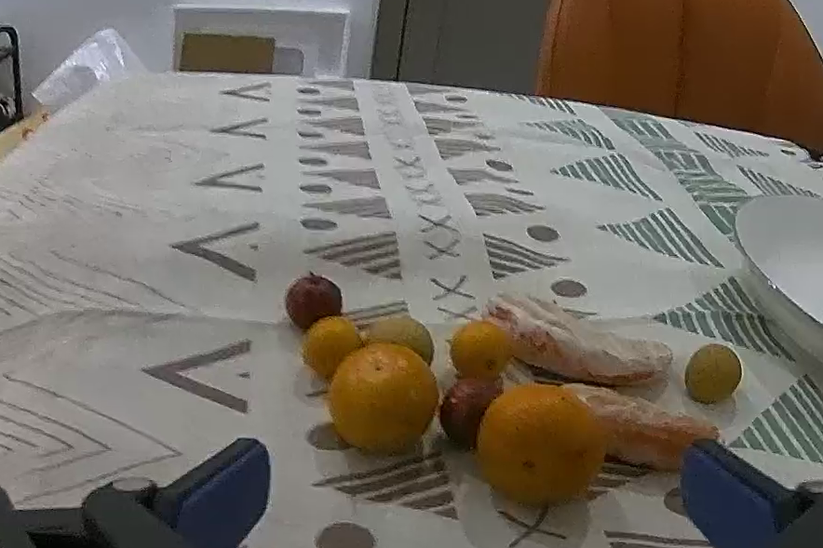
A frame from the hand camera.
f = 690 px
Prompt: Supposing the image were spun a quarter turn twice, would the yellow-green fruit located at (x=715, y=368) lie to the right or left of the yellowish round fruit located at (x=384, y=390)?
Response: left

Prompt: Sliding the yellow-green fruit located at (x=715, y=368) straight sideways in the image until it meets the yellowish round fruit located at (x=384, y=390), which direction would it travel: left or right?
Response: left

